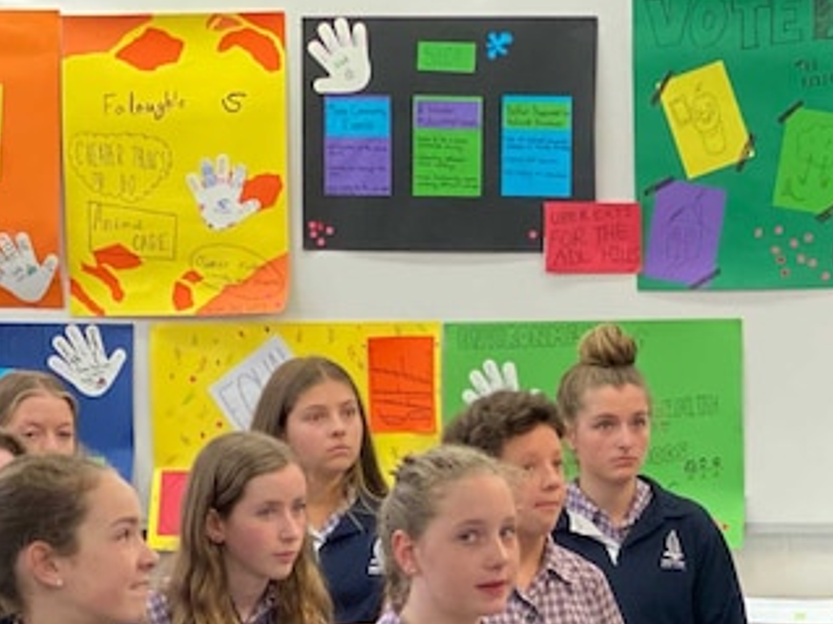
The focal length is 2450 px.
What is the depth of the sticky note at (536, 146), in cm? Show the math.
Edge pixels: (536, 95), (536, 198)
Physical span: about 20.9 cm
Span in pixels = 198 - 95 = 103 px
Distance = focal length * physical span / span in pixels = 2450 * 20.9 / 103 = 497.1 cm
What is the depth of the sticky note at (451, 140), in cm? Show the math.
Edge pixels: (447, 96), (447, 197)
Physical span: about 20.7 cm
Span in pixels = 197 - 96 = 101 px
Distance = focal length * physical span / span in pixels = 2450 * 20.7 / 101 = 502.1 cm
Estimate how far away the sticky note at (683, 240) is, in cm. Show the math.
Edge pixels: (690, 181), (676, 286)
Physical span: about 21.6 cm
Span in pixels = sqrt((690 - 676)^2 + (286 - 181)^2) = 106 px
Distance = focal length * physical span / span in pixels = 2450 * 21.6 / 106 = 499.2 cm
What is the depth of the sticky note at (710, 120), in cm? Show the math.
Edge pixels: (686, 71), (721, 171)
Physical span: about 21.3 cm
Span in pixels = sqrt((721 - 686)^2 + (171 - 71)^2) = 106 px
Distance = focal length * physical span / span in pixels = 2450 * 21.3 / 106 = 492.3 cm
